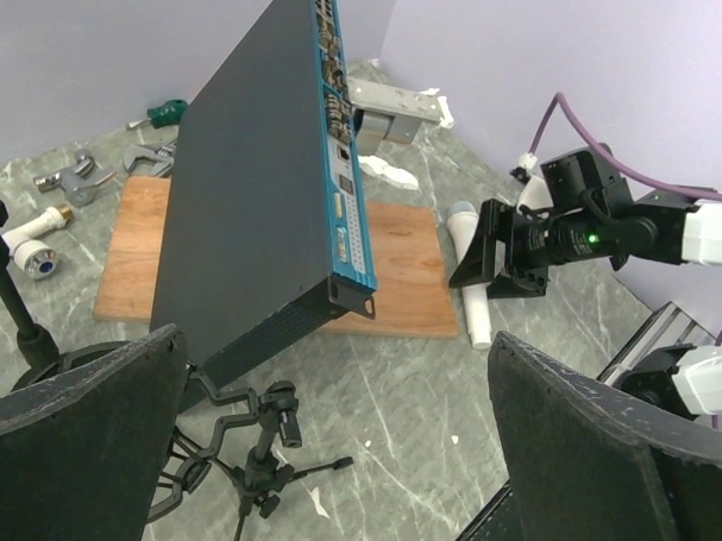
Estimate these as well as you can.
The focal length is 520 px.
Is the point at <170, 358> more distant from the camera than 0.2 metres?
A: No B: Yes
A: No
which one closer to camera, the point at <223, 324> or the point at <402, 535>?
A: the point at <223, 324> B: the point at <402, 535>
A: the point at <223, 324>
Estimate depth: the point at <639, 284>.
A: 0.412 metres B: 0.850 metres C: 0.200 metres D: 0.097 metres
B: 0.850 metres
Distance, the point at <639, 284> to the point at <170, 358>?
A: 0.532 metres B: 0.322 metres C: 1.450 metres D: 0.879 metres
D: 0.879 metres
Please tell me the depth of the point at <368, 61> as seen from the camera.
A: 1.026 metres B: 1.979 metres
A: 1.026 metres
